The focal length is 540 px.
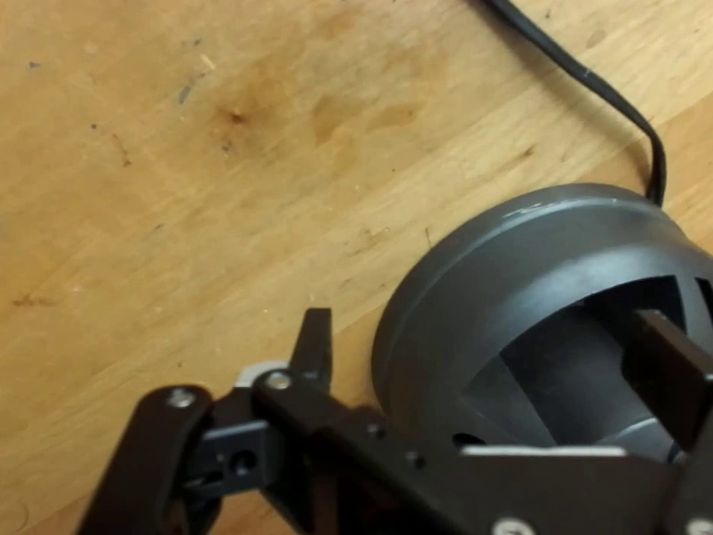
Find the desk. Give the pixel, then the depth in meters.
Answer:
(191, 246), 0.209 meters

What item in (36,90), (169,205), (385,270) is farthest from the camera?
(385,270)

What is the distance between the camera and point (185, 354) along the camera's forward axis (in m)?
0.235

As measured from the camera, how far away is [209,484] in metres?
0.111

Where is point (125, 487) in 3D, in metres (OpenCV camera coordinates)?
(-0.036, 0.034, 0.086)

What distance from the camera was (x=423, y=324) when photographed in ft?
0.736

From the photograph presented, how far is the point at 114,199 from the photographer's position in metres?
0.192

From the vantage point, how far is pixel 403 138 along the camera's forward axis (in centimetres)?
20.6

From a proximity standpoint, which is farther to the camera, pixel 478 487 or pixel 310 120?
pixel 310 120

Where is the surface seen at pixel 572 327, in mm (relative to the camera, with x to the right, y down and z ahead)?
(93, 26, 232)

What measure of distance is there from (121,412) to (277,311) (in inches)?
3.29

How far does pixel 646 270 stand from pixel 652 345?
60 mm

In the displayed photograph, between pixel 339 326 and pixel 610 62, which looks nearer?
pixel 610 62

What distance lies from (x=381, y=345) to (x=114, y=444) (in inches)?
5.13

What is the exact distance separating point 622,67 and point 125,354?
0.231 meters

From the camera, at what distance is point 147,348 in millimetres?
229

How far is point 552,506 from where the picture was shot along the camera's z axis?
8.2 centimetres

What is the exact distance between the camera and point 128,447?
0.095 meters
